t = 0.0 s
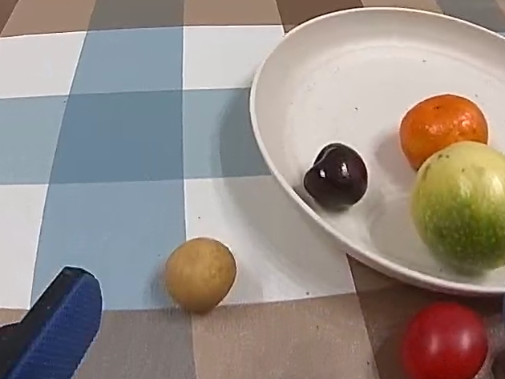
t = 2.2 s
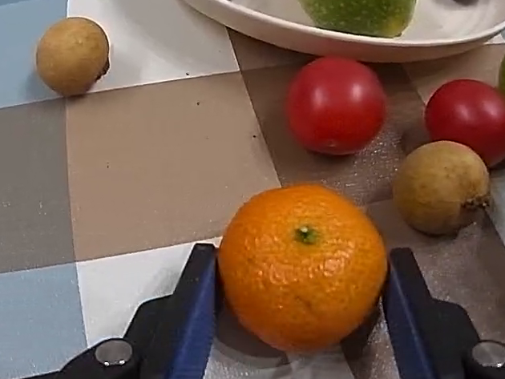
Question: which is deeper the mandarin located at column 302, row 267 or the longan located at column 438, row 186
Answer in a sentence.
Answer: In terms of distance to the camera, between the mandarin located at column 302, row 267 and the longan located at column 438, row 186 the larger belongs to the longan.

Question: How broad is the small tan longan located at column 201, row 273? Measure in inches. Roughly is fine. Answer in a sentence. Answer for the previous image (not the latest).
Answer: For the small tan longan located at column 201, row 273, the width is 1 in.

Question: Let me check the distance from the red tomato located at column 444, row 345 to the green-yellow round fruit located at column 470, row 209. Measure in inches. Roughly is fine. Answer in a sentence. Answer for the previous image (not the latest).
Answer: As the crow flies, the red tomato located at column 444, row 345 to the green-yellow round fruit located at column 470, row 209 is 2 in.

